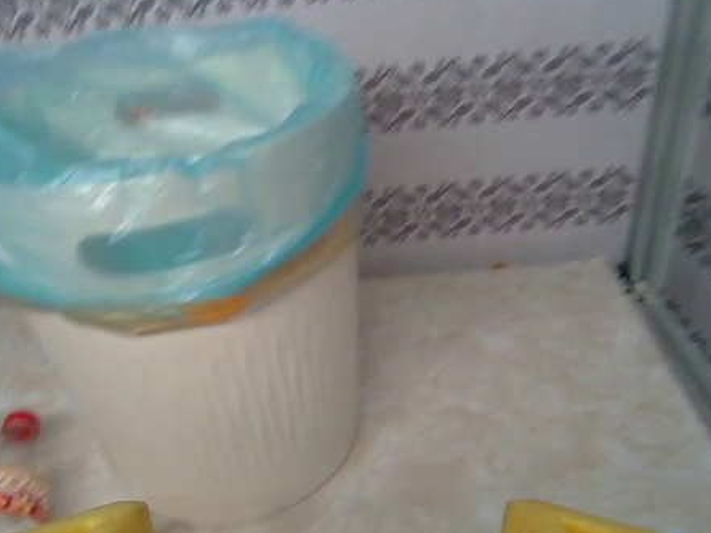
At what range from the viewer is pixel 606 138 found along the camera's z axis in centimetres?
67.8

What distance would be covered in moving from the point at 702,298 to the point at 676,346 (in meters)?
0.05

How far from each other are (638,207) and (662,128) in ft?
0.31

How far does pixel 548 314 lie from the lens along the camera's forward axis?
65.9cm

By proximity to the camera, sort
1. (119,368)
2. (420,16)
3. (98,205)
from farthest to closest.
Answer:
(420,16) > (119,368) > (98,205)

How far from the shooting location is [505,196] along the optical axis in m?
0.71

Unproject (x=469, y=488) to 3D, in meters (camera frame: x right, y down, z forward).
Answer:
(0.088, 0.172, 0.485)

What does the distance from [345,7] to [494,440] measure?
1.363 feet

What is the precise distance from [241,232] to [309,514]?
0.847 ft

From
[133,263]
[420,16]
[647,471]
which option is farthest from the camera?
[420,16]

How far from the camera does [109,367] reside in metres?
0.37

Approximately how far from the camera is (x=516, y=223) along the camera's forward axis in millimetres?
728

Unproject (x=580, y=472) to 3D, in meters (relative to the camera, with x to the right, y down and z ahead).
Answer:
(0.175, 0.161, 0.491)

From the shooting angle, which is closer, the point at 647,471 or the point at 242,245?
the point at 242,245

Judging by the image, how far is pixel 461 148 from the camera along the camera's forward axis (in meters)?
0.68

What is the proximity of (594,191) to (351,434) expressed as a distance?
400mm

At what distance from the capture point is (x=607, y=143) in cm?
68.1

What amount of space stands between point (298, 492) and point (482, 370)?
0.22 meters

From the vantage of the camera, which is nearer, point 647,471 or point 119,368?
point 119,368

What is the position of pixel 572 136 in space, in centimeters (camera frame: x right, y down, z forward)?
(22.6, -13.5, 67.6)

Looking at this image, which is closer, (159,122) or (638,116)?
(159,122)

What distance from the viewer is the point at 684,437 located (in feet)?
1.68

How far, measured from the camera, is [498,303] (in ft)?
2.24
